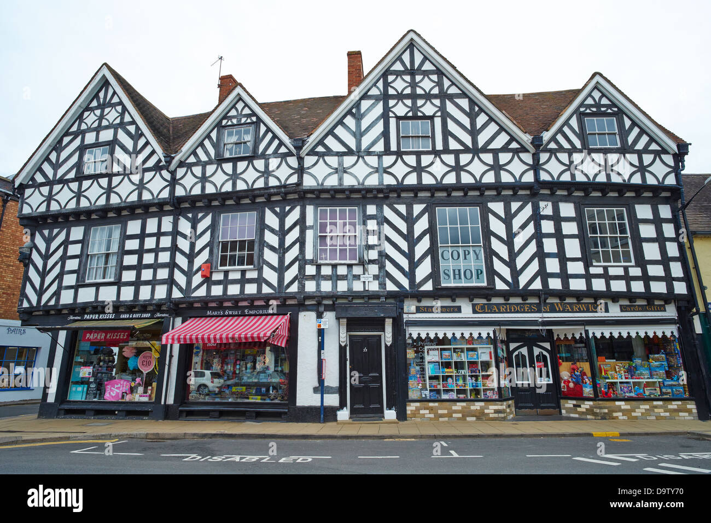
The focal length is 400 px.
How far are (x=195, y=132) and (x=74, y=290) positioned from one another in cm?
757

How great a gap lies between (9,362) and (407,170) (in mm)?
21545

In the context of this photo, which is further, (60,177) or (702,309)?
(60,177)

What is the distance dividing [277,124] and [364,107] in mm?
3274

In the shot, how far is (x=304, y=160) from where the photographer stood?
1405 centimetres

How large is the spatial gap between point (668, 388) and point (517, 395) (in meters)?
4.72

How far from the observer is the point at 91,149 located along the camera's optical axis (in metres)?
16.2

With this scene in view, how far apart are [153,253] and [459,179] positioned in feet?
37.4

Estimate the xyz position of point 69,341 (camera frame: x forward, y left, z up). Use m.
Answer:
(14.96, 10.80, -3.00)

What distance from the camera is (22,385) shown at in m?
20.1

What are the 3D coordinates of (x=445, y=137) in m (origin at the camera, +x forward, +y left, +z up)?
(14.24, -3.23, 4.47)

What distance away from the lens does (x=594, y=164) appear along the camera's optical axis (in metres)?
14.1

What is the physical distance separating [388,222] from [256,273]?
4.91 meters

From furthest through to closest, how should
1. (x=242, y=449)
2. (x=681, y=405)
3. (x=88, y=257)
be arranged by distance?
(x=88, y=257) → (x=681, y=405) → (x=242, y=449)

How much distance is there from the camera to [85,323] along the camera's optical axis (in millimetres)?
14344

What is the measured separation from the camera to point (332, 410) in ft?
40.8

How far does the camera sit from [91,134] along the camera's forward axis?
16297mm

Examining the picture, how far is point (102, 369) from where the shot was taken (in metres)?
14.8

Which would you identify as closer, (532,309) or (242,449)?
(242,449)

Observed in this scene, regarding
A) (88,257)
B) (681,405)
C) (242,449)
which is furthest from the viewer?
(88,257)

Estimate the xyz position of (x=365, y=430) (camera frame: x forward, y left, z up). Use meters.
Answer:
(10.87, -0.28, -4.64)

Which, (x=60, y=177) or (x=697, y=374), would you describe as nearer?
(x=697, y=374)
